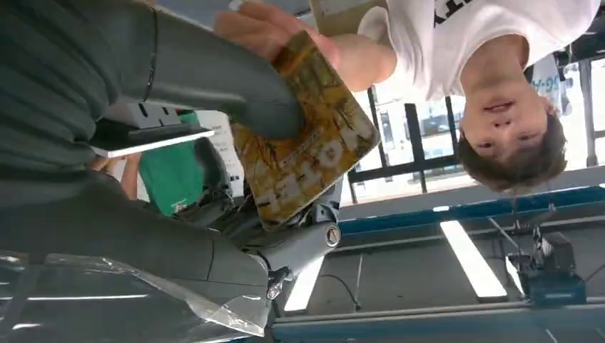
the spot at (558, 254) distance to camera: 5.2 ft.
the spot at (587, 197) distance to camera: 9.6 ft.
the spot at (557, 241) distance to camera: 5.3 ft.
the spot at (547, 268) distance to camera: 5.3 ft.
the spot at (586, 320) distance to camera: 5.3 ft.
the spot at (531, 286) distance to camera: 5.3 ft.
